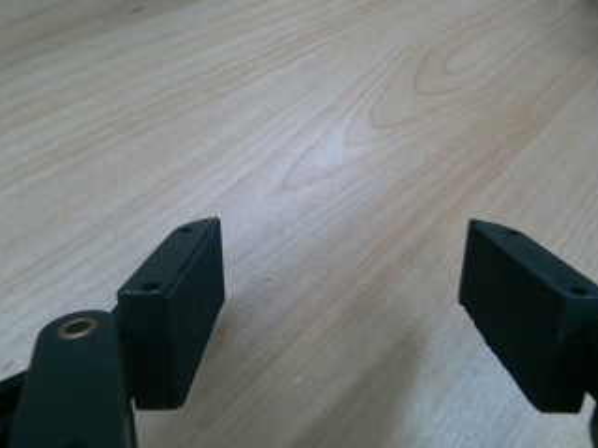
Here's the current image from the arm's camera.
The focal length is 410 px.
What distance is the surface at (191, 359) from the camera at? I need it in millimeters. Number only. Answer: 73
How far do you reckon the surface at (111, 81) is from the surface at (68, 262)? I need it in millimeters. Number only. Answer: 73
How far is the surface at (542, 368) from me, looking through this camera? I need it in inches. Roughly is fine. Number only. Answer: 3
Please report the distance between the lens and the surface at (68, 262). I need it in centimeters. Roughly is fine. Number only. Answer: 11
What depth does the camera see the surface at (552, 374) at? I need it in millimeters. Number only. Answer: 68
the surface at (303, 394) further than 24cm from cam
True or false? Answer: false
